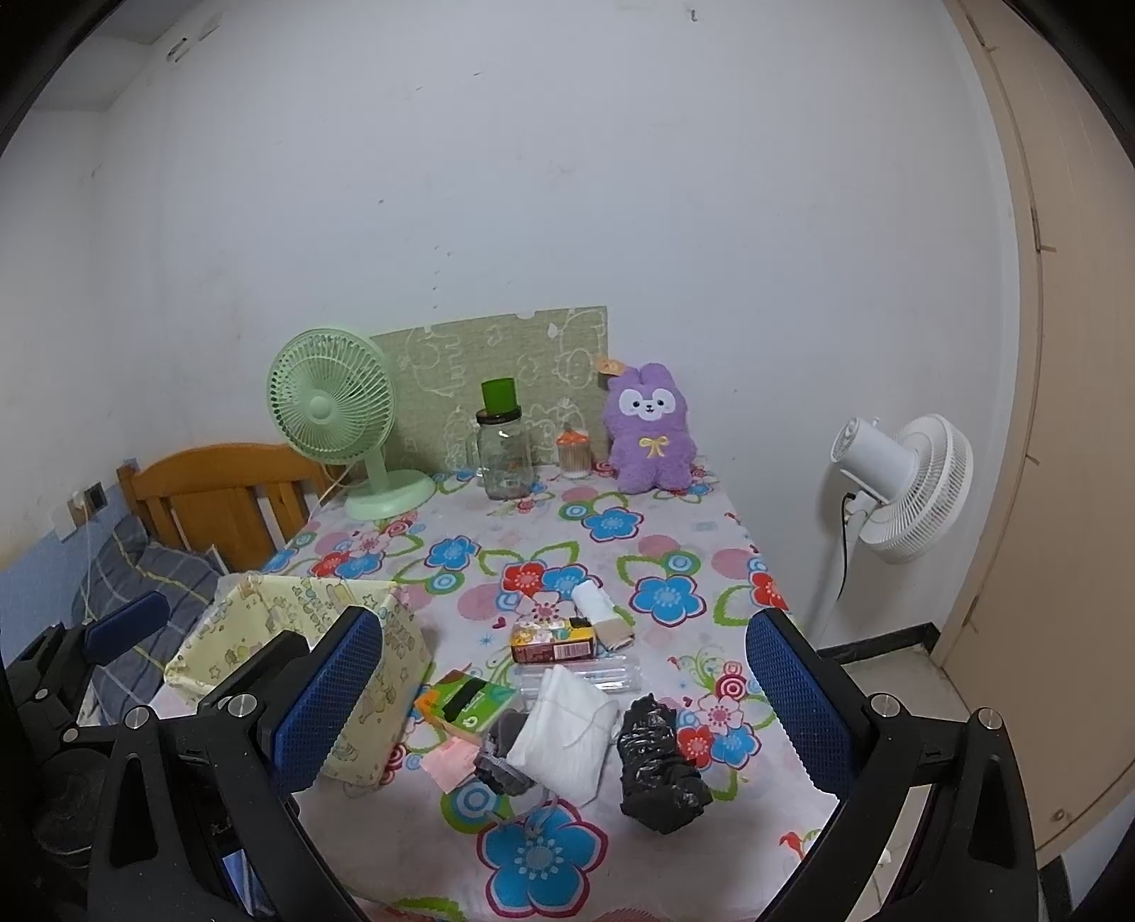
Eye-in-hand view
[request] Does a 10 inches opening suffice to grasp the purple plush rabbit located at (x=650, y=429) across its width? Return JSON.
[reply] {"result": true}
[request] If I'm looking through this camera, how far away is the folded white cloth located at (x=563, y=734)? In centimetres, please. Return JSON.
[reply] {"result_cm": 25.3}
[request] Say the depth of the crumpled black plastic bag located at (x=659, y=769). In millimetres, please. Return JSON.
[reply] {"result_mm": 242}
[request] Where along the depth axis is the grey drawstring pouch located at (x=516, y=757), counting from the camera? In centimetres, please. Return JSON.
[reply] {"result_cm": 22.8}
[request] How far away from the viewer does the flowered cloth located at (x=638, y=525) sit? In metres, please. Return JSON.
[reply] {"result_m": 0.584}
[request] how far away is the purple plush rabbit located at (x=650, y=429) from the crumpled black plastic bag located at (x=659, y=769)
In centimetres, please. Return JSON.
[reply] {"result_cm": 50.3}
